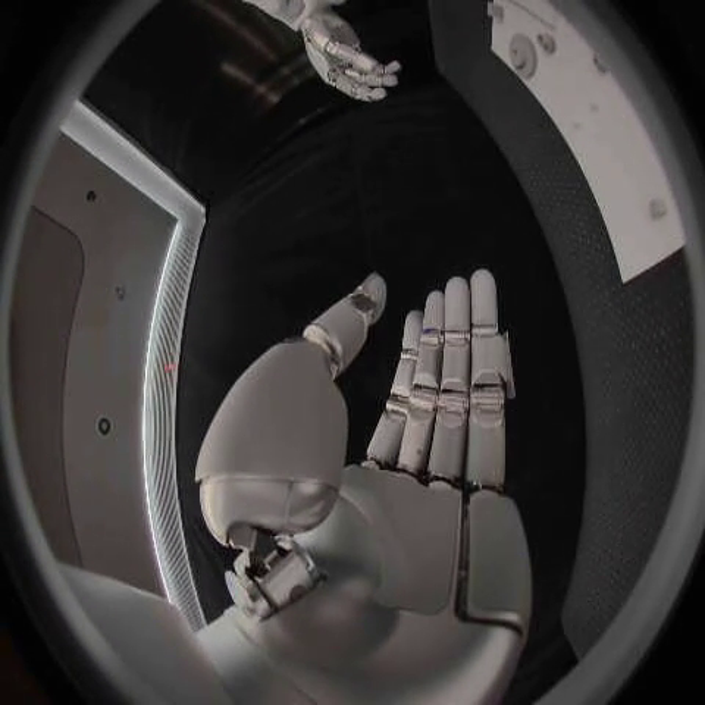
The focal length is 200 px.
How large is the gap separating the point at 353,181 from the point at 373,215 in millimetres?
202

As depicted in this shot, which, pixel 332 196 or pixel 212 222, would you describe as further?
pixel 212 222

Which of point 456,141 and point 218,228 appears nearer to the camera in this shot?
point 456,141

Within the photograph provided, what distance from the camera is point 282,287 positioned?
758 millimetres

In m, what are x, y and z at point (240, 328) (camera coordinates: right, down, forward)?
(-0.518, -0.086, 0.813)

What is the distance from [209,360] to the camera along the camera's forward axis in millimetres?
855

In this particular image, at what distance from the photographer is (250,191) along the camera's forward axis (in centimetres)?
103.4

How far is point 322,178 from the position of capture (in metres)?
0.802

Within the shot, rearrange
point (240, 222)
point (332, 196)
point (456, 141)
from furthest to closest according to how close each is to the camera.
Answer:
point (240, 222)
point (332, 196)
point (456, 141)

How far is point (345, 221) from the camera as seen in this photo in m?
0.705

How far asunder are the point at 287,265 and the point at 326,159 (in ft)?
1.658

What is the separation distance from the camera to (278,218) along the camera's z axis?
0.861 m

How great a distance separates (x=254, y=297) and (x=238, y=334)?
15.2 cm

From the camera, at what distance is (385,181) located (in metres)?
0.670

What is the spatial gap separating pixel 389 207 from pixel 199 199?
1.470 metres

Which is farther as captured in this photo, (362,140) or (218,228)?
(218,228)

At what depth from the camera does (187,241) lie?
43.13 inches

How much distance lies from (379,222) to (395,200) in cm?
9.4

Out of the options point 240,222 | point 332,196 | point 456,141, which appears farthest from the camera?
point 240,222

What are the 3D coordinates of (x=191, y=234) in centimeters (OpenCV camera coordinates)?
(-123.1, -71.1, 110.6)

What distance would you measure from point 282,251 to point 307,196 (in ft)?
0.832

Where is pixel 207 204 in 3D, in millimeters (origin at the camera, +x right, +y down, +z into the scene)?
(-1153, -923, 1149)

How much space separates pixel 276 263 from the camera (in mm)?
797
